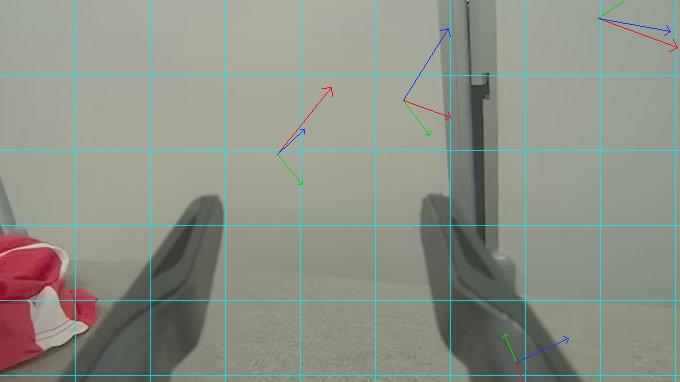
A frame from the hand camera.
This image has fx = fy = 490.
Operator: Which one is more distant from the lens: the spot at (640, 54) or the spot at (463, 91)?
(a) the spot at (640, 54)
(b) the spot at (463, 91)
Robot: b
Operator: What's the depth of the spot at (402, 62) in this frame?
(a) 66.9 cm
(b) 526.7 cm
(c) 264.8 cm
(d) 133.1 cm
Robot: a
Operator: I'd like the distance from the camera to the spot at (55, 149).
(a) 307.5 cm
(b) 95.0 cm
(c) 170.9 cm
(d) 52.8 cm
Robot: b
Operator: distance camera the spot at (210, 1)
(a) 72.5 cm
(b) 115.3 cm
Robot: a
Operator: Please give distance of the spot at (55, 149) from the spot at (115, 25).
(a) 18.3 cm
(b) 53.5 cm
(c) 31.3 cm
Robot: c
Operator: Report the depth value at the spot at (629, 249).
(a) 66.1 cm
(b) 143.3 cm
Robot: a
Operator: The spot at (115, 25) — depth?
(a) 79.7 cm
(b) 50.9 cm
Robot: a
